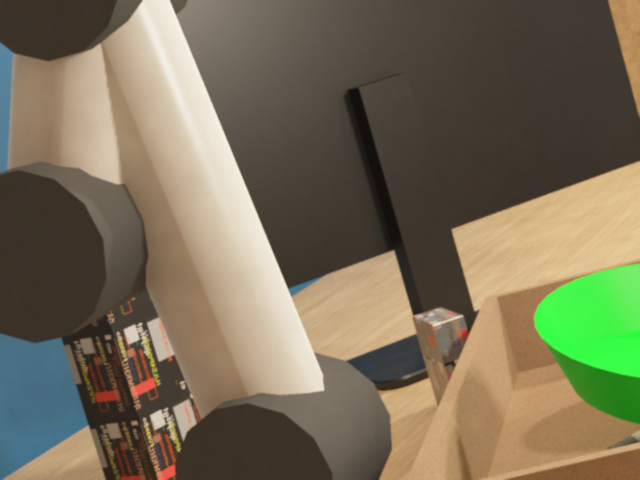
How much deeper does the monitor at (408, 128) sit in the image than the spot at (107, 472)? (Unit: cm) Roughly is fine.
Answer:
About 29cm
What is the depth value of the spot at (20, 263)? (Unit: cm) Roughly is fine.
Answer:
About 118cm
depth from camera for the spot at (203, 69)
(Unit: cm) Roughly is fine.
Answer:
About 181cm
